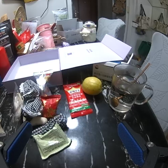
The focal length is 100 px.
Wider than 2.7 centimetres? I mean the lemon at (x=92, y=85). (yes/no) Yes.
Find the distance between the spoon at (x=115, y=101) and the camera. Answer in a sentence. The z-distance from the camera to the spoon at (x=115, y=101) is 24.9 centimetres.
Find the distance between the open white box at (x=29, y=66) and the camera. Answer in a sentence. Relative to the camera, the open white box at (x=29, y=66) sits at a depth of 47.9 centimetres.
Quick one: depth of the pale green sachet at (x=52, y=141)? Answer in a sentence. The pale green sachet at (x=52, y=141) lies at roughly 20.0 centimetres from the camera.
